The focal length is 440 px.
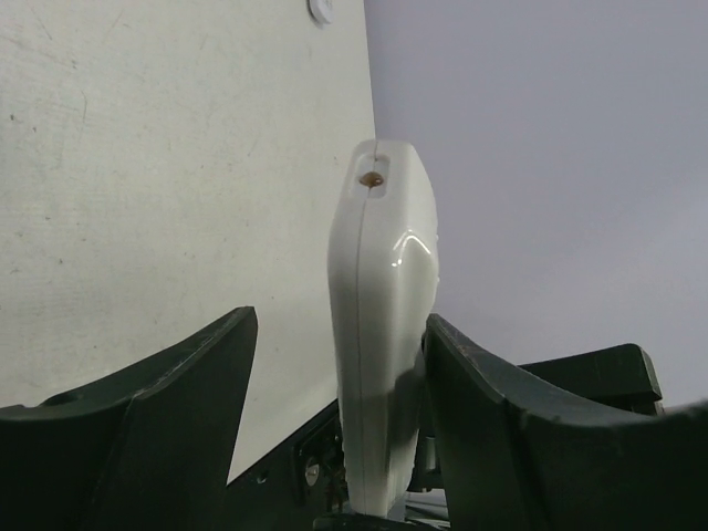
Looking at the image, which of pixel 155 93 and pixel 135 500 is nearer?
pixel 135 500

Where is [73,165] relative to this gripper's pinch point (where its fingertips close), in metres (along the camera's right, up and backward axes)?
(-0.162, 0.080, -0.108)

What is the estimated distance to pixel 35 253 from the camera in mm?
235

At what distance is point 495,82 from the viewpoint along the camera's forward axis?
73.1 centimetres

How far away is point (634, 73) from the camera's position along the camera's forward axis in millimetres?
654

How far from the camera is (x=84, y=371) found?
0.256 meters

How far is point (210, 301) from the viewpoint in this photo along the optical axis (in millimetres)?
360

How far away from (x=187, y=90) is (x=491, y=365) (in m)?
0.347

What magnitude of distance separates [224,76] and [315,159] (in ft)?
0.594

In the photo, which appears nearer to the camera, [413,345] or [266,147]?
[413,345]

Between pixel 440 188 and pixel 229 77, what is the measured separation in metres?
0.465

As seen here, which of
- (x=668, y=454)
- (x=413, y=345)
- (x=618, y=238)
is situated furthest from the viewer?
(x=618, y=238)

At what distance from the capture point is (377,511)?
14.5 cm

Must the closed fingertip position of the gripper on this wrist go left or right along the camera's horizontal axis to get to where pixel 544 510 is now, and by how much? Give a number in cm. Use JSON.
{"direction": "right", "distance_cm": 3.2}

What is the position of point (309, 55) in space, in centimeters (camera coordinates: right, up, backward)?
(-5.5, 27.7, -55.8)

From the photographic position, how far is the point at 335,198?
1.980 ft

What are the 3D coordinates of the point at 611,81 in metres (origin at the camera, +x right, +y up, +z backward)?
(0.402, 0.293, -0.666)

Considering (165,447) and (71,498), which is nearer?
(71,498)

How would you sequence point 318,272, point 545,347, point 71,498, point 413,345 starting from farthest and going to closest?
point 545,347 > point 318,272 > point 413,345 > point 71,498

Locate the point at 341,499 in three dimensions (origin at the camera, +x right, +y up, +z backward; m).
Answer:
(-0.013, -0.276, -0.521)

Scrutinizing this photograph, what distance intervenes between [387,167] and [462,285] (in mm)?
709

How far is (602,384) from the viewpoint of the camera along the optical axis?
175 millimetres

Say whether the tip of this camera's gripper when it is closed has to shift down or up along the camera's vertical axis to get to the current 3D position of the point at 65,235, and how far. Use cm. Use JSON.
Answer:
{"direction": "up", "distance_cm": 3.8}

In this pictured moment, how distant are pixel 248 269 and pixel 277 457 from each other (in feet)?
0.626

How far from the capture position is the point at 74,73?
0.859ft

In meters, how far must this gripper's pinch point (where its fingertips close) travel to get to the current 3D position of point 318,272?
0.392

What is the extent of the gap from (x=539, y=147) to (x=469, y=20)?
0.253 m
